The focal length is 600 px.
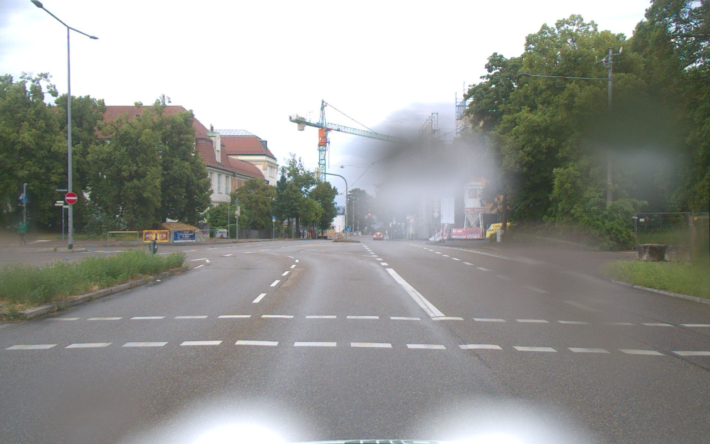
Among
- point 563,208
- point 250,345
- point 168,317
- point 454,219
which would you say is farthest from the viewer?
point 454,219

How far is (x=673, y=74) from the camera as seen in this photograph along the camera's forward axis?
60.2 feet

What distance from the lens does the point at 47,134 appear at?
50.4 m

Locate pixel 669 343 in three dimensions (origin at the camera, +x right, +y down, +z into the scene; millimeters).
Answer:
(4196, 1620, 8103)

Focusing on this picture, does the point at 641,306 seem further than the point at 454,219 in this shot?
No

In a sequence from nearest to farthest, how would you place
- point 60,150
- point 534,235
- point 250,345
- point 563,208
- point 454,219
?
point 250,345 < point 563,208 < point 534,235 < point 60,150 < point 454,219

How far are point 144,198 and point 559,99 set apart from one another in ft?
112

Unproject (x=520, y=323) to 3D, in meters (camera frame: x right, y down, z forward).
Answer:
(2.50, 1.57, 9.38)

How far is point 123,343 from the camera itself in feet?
24.7

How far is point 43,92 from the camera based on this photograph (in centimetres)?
5114

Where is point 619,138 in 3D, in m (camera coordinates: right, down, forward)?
(15.91, -4.71, 36.73)

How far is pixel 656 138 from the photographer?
19.8 metres

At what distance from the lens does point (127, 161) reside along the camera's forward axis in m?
49.2

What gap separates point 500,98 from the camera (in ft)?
149

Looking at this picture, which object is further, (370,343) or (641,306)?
(641,306)

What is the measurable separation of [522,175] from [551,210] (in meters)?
3.11

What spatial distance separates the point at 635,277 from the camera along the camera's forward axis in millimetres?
16483

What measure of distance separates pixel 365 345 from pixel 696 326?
5.72 meters

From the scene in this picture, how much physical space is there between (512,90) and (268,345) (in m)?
42.5

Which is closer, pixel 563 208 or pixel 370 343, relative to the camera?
pixel 370 343

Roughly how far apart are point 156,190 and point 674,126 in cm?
4294

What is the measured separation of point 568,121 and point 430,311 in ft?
98.3

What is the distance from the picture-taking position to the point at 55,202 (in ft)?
170
